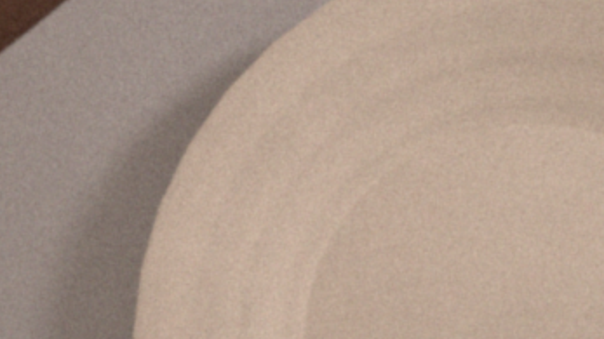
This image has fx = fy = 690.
Operator: What is the distance between the camera and the plate seen at (507, 249) in cm? Round it. Leave out the unit.
Robot: 22
Operator: What is the distance between the camera and the surface at (442, 39) in cm? Round it. Leave out the unit.
Robot: 22
Operator: What is the distance between the camera and the surface at (469, 75) in cm? Round it. Leave out the unit.
Robot: 23
